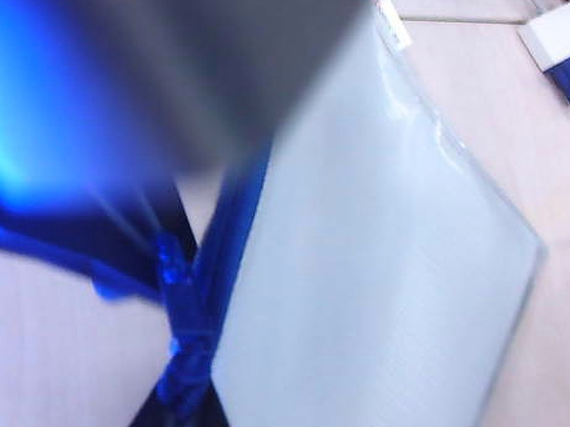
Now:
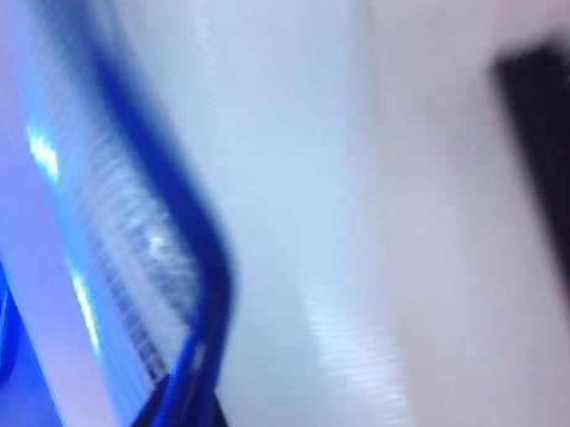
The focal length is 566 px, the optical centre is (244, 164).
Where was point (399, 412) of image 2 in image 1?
out of view
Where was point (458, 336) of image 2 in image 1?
out of view
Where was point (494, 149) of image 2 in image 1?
out of view
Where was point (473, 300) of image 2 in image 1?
out of view
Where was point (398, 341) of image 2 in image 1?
out of view
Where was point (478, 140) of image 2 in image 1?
out of view
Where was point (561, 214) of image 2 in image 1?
out of view
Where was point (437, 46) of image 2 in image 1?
out of view
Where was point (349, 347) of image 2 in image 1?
out of view
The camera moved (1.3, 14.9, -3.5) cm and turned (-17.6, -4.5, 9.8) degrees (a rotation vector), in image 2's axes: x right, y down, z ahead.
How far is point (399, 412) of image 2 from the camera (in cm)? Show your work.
Match in image 1: out of view, so can't triangulate
Depth ~ 34.6 cm
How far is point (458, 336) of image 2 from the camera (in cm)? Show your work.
Match in image 1: out of view, so can't triangulate
Depth ~ 35.9 cm
